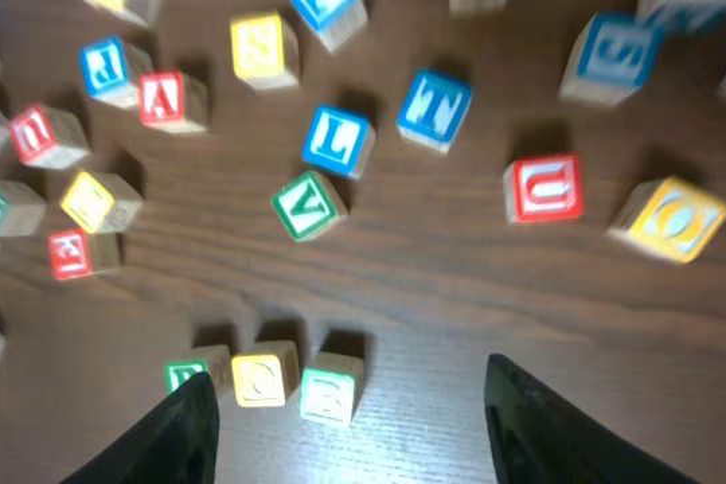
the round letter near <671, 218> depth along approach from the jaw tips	11 cm
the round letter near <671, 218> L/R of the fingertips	Right
